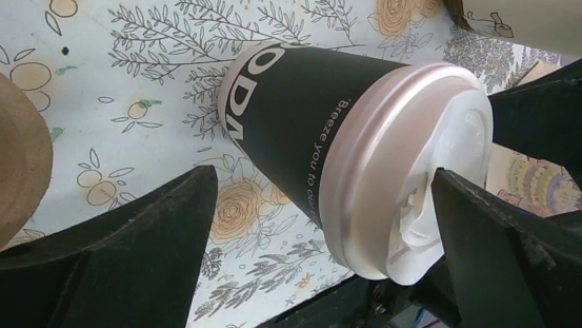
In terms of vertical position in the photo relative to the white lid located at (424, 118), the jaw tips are further down.
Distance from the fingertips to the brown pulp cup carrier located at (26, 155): 9.4 cm.
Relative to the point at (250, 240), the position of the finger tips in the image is higher.
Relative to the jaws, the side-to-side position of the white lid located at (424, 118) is 3.2 cm to the right.
